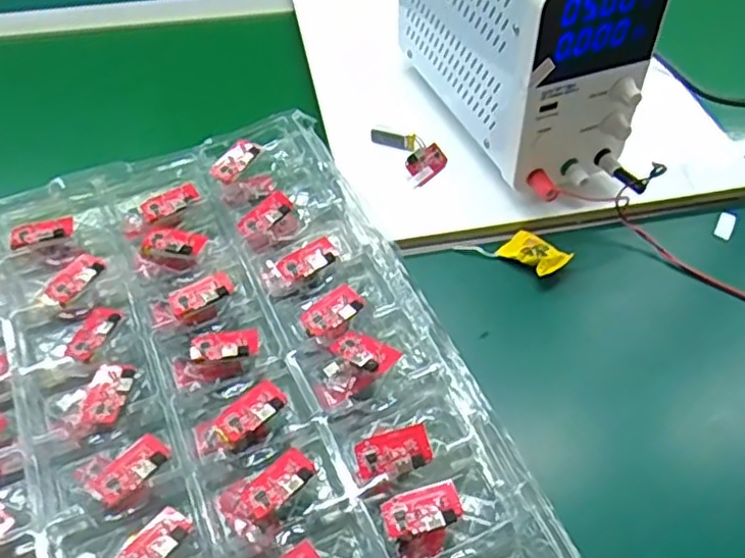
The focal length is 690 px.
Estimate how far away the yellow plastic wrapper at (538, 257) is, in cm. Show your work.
Edge pixels: (505, 241), (563, 269)
Real span: about 4.2 cm
Span in the image = sqrt((563 - 505)^2 + (269 - 241)^2) = 64 px
Depth = focal length * real span / span in the image = 690 * 4.2 / 64 = 45.3 cm
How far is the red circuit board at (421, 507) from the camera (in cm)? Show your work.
Edge pixels: (383, 524), (460, 498)
Real span: about 3.8 cm
Span in the image = sqrt((460 - 383)^2 + (524 - 498)^2) = 81 px
Depth = focal length * real span / span in the image = 690 * 3.8 / 81 = 32.4 cm
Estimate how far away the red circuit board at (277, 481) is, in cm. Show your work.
Edge pixels: (246, 514), (310, 459)
Real span: about 4.0 cm
Span in the image = sqrt((310 - 246)^2 + (514 - 459)^2) = 84 px
Depth = focal length * real span / span in the image = 690 * 4.0 / 84 = 32.9 cm
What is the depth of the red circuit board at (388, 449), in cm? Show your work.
Edge pixels: (355, 462), (430, 444)
Real span: about 3.7 cm
Span in the image = sqrt((430 - 355)^2 + (462 - 444)^2) = 77 px
Depth = focal length * real span / span in the image = 690 * 3.7 / 77 = 33.2 cm
